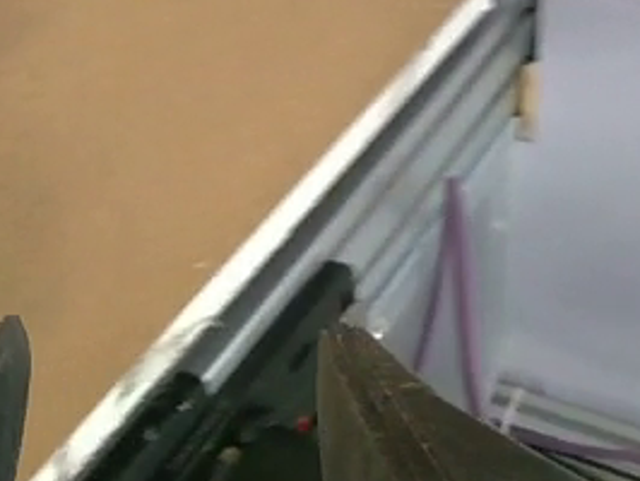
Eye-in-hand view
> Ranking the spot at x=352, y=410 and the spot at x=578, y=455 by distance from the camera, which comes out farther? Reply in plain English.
Depth comparison of the spot at x=352, y=410 and the spot at x=578, y=455: the farther is the spot at x=578, y=455.
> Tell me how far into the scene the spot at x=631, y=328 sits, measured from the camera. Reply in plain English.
Measured from the camera, the spot at x=631, y=328 is 23.7 in away.
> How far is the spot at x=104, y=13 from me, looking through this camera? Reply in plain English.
Relative to the camera, the spot at x=104, y=13 sits at a depth of 8.7 in.
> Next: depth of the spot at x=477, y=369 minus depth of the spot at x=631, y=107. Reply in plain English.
From the camera, the spot at x=477, y=369 is more distant than the spot at x=631, y=107 by 3.5 in.
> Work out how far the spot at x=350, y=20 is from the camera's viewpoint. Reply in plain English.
The spot at x=350, y=20 is at a depth of 13.2 in.
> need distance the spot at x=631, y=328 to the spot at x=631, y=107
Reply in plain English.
A string stretched from the spot at x=631, y=328 to the spot at x=631, y=107 would measure 6.1 in.
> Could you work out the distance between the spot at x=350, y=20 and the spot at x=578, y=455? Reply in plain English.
The vector from the spot at x=350, y=20 to the spot at x=578, y=455 has a length of 16.1 in.
